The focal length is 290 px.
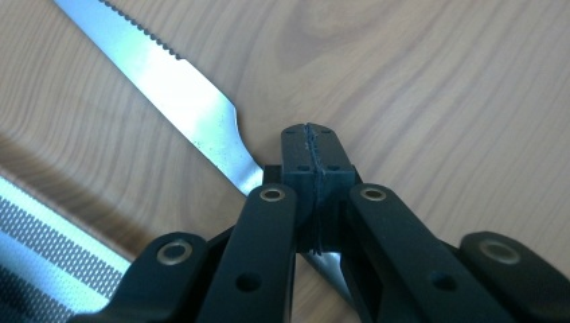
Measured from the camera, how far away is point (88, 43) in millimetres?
112

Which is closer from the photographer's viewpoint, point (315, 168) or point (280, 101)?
point (315, 168)

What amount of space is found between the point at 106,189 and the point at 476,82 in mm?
147

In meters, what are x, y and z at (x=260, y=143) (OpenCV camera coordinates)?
(-0.010, -0.007, 0.111)

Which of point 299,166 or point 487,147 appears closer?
point 299,166

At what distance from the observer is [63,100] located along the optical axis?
11.1 cm

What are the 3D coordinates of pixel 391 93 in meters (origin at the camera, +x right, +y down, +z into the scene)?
(0.041, -0.026, 0.112)

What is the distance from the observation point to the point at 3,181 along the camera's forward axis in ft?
0.369

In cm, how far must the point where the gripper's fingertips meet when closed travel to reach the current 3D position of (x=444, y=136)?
5.3

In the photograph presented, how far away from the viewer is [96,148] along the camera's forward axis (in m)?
0.110

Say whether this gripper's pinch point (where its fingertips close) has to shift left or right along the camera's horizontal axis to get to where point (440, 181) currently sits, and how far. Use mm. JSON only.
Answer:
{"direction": "right", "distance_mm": 49}

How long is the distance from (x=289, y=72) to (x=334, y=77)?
0.056 feet

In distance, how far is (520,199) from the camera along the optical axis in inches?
4.35

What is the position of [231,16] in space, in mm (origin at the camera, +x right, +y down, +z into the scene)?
(-21, -56, 112)

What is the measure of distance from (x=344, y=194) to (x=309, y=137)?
0.99 inches

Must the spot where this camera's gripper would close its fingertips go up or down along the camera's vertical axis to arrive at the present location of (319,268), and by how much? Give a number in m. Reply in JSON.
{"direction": "down", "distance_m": 0.036}

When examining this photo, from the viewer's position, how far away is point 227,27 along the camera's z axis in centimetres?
11.2

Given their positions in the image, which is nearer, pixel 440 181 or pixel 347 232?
pixel 347 232

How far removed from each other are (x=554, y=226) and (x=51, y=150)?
0.634 ft

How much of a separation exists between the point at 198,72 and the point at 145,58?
0.021m

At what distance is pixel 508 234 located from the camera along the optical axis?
0.361 feet

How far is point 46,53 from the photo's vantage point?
0.367 feet

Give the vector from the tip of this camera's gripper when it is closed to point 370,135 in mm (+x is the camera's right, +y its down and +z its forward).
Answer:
(23, -12, 0)

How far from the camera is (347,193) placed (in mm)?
80

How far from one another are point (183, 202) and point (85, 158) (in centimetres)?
4.1
